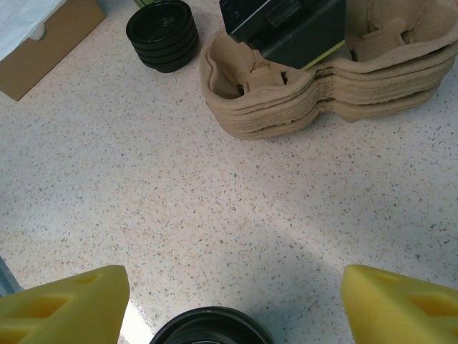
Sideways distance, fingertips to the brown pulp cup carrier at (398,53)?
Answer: Maybe 4.8 in to the right.
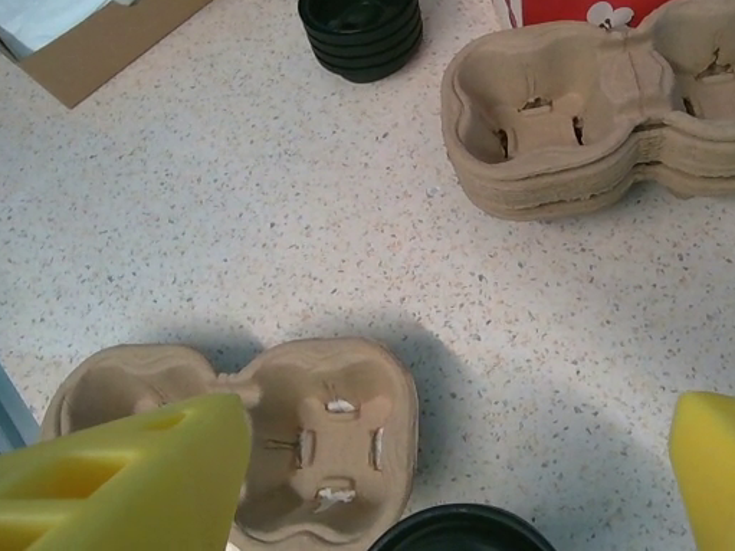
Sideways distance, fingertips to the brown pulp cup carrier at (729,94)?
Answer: Maybe 6.2 in to the right.
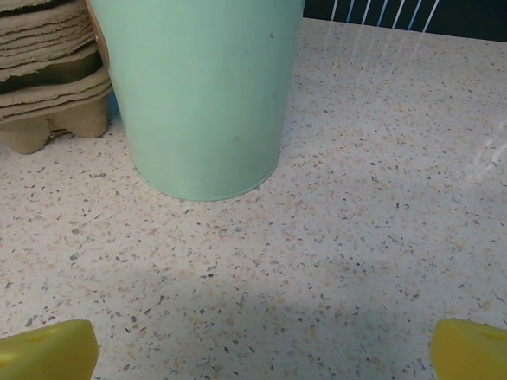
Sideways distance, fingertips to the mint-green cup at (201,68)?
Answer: Maybe 1.0 in to the left.
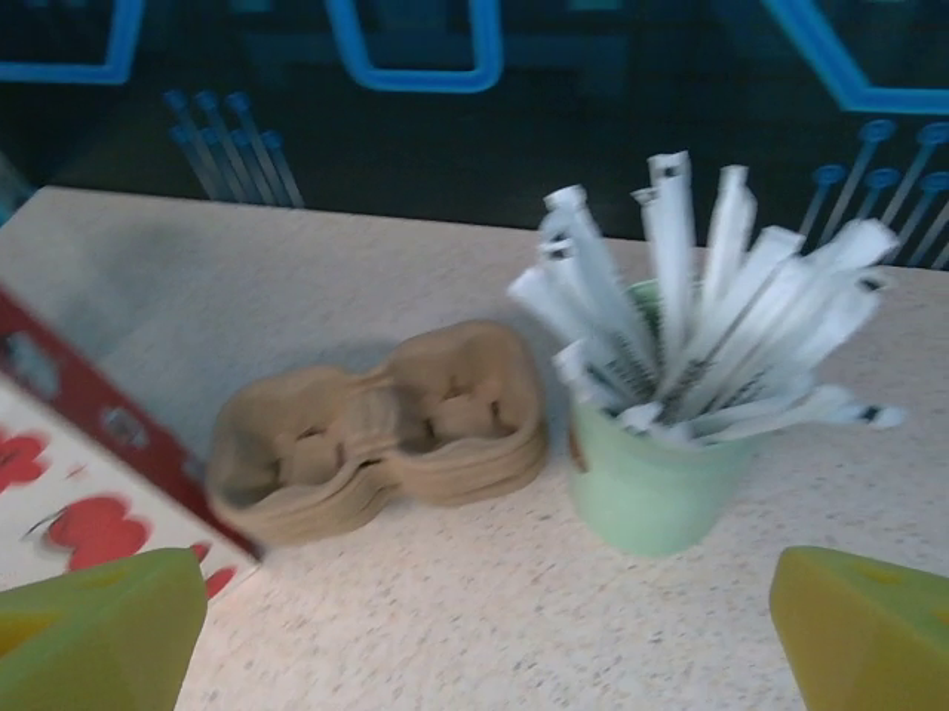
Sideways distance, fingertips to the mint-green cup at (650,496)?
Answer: Maybe 3.5 in to the right.
